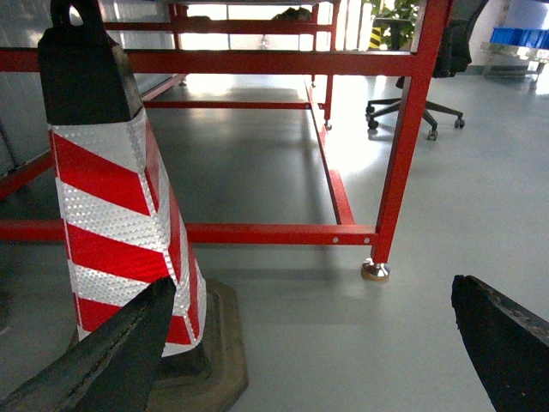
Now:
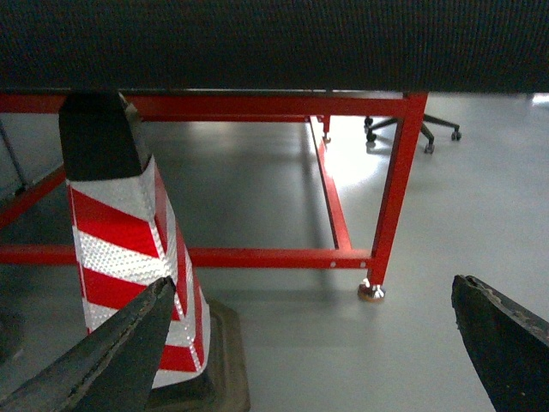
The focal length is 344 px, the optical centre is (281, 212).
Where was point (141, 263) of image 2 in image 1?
[131, 220]
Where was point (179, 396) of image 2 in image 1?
[173, 371]
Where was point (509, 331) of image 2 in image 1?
on the gripper
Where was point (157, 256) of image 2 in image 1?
[147, 213]
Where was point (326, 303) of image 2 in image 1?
[328, 282]
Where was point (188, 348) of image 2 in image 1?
[181, 318]
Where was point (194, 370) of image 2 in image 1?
[188, 342]
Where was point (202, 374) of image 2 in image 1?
[197, 347]
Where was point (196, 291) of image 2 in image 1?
[192, 261]
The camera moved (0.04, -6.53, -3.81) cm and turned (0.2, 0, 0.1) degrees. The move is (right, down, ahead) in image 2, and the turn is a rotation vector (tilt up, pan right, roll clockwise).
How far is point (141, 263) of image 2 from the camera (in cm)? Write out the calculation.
Same point in image 1: (131, 220)
Lens distortion: small
Without the rotation = (131, 220) rotated by (-0.2, 0, -0.1) degrees = (131, 221)
Shift in y = 221 - 263 = -42 px
Pixels from centre = 221 - 212 = 9 px
Depth = (focal length × move down - pixels from centre × move ahead) / shift = (344 × (-6.53) - 9 × (-3.81)) / (-42) = (-2246.32 - (-34.29)) / (-42) = -2212.03 / (-42) = 52.7 cm
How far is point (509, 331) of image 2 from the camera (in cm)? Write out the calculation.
Same point in image 1: it moves with the camera, so can't triangulate
Depth by eye ≈ 7.8 cm
